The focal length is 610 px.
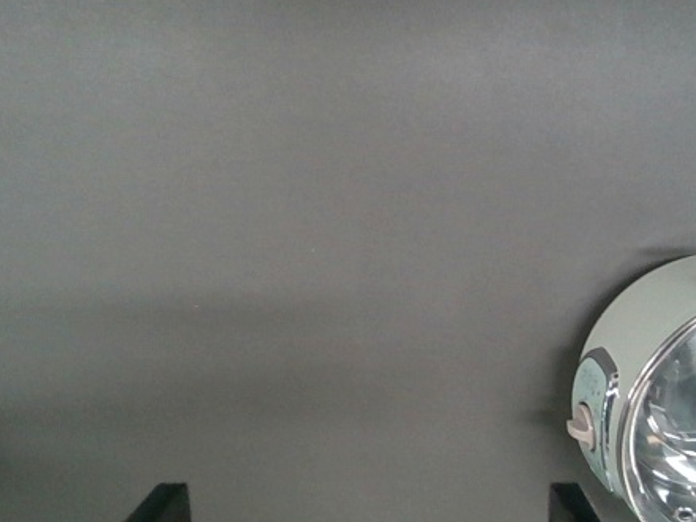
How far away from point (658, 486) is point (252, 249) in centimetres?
40.5

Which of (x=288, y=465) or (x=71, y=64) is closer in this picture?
(x=71, y=64)

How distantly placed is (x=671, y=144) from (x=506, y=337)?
0.745 feet

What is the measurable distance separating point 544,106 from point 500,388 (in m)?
0.27

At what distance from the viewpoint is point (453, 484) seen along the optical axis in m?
0.61

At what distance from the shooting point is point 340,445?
60.9 cm

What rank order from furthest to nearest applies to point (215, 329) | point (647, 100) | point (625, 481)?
point (215, 329) → point (647, 100) → point (625, 481)

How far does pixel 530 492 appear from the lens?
603mm

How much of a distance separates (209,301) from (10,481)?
296 millimetres

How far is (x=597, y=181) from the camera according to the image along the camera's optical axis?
1.754 ft

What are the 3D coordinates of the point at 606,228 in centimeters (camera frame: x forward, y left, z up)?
(54.2, -23.6, 3.0)

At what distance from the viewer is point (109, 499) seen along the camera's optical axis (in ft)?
2.11

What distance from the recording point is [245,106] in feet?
1.80

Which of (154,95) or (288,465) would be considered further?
(288,465)

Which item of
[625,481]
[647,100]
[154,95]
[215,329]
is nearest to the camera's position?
[625,481]

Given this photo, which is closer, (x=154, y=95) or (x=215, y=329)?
(x=154, y=95)

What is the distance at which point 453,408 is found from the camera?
591 millimetres

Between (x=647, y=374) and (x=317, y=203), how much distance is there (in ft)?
1.02

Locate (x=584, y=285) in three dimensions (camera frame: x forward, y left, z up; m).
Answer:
(0.555, -0.221, -0.023)

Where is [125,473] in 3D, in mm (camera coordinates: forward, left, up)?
(635, 227, -218)

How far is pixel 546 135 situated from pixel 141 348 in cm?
42.8

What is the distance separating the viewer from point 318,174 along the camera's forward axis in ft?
1.82

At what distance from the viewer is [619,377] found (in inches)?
18.01
